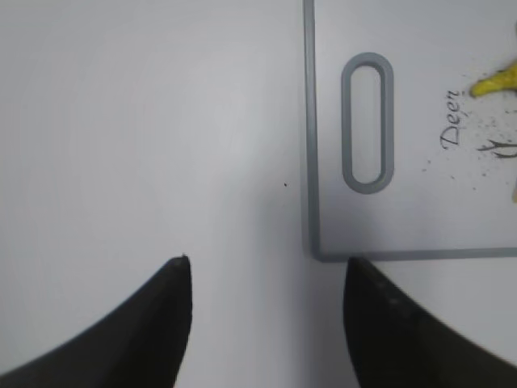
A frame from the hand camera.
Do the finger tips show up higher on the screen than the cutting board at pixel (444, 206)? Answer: no
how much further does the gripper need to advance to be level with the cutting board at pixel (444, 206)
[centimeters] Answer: 19.1 cm
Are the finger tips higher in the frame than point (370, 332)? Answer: yes
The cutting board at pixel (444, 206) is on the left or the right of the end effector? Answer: right
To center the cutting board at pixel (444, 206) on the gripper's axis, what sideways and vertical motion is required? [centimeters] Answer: 14.4 cm right and 5.7 cm down
